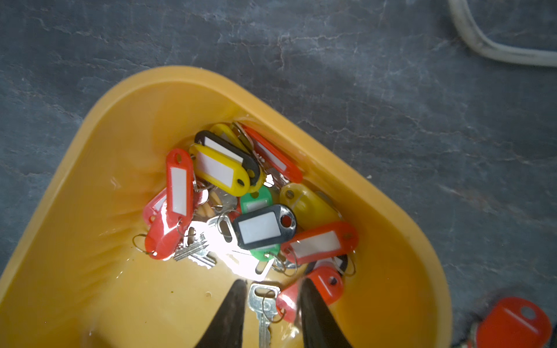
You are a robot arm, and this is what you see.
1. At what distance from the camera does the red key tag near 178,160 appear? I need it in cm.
12.6 cm
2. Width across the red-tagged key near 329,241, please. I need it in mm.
19 mm
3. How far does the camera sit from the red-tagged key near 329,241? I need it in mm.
118 mm
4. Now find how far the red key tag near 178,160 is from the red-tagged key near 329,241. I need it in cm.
10.6 cm
